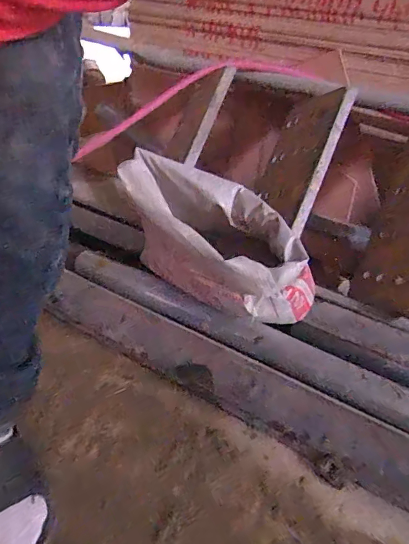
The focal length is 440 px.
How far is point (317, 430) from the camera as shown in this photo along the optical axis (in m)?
0.70

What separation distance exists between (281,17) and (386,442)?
102.5cm

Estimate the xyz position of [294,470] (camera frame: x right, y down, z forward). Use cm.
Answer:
(13.3, 29.0, 66.4)

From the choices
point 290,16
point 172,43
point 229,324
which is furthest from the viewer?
point 172,43

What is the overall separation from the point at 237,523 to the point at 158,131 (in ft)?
3.28

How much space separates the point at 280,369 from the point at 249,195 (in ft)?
1.06

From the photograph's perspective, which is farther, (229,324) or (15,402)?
(229,324)

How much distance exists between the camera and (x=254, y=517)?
1.984ft

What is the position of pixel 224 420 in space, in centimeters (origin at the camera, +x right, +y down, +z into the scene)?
(3.4, 23.8, 72.4)

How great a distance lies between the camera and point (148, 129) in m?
1.26

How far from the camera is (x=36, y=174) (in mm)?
383

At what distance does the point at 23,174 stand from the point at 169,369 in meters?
0.49

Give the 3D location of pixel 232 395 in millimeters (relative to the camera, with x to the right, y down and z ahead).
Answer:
(47, 203, 741)

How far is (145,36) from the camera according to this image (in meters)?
1.37

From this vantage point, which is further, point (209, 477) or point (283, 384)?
point (283, 384)

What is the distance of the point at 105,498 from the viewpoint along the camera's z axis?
0.61m

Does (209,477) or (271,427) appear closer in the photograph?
(209,477)

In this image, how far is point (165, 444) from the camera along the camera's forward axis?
0.69 meters

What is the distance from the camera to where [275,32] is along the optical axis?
1.11 metres

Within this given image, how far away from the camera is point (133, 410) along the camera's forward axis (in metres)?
0.74

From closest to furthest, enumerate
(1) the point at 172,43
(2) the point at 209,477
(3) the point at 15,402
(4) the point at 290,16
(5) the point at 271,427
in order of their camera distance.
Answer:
(3) the point at 15,402 < (2) the point at 209,477 < (5) the point at 271,427 < (4) the point at 290,16 < (1) the point at 172,43

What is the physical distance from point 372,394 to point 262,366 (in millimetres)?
179

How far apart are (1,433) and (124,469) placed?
0.18m
